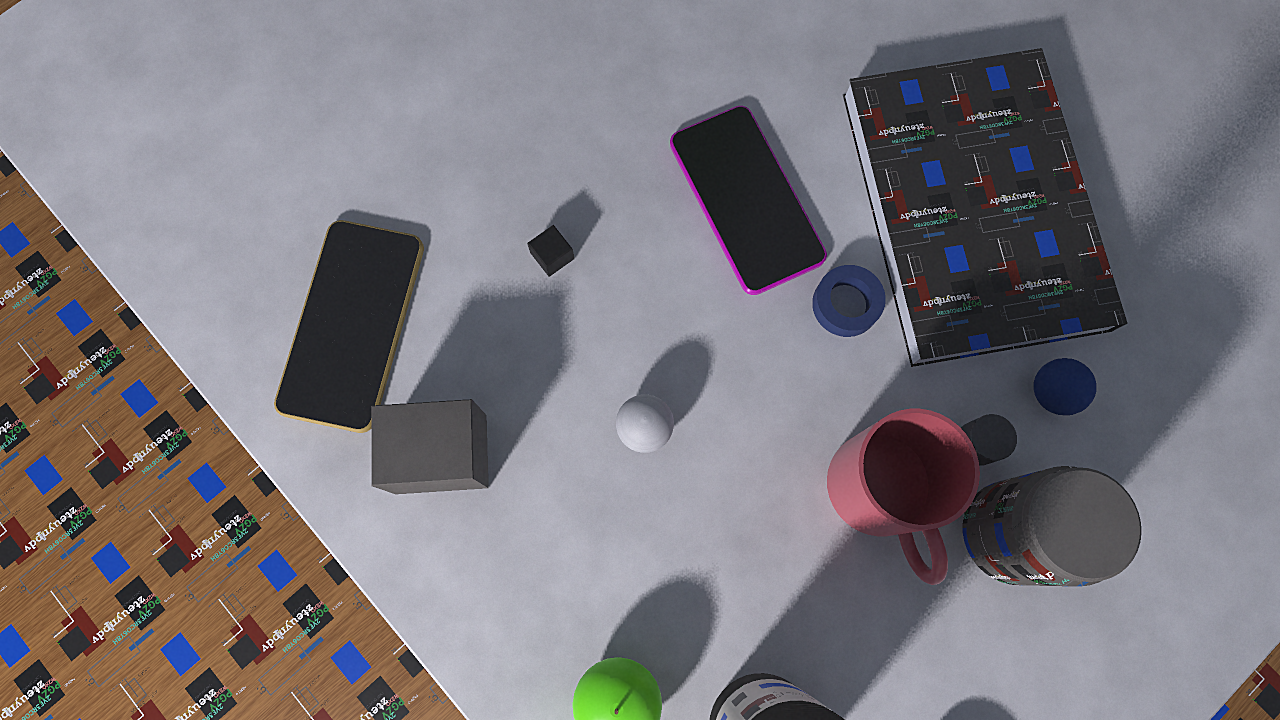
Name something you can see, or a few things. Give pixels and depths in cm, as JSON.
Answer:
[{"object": "jar", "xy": [1053, 528], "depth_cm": 56.7}, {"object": "phone", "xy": [349, 326], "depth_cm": 70.7}]

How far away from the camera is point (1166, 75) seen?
30.28 inches

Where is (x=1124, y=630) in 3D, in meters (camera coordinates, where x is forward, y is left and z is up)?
(0.667, -0.351, -0.196)

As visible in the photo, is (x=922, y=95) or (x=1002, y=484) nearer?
(x=1002, y=484)

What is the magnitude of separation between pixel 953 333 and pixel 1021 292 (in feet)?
0.207

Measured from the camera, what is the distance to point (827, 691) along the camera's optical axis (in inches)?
25.82

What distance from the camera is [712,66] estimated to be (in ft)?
2.522

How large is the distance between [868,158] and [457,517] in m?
0.423

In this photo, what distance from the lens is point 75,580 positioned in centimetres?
133.0

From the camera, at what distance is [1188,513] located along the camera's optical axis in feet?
2.251

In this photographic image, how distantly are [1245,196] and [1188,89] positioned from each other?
0.331 ft

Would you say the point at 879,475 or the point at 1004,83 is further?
the point at 1004,83

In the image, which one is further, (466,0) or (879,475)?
(466,0)

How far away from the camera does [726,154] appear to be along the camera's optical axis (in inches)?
29.20

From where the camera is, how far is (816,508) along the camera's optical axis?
0.685m

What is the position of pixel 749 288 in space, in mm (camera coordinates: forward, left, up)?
(716, -85, 56)

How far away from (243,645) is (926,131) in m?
1.144

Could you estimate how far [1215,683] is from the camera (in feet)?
2.161
